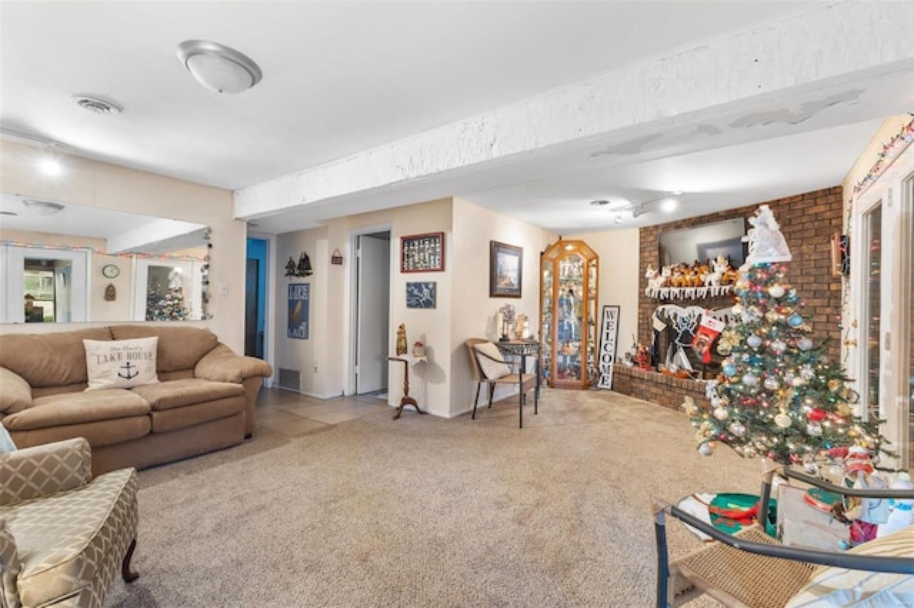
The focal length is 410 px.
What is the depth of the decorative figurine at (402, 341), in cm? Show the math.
Edges: (402, 323), (401, 355)
True size ≈ 35.3 cm
Apparent size = √((402 - 401)² + (355 - 323)²) = 32 px
Depth = focal length × true size / apparent size = 410 × 35.3 / 32 = 452.3 cm
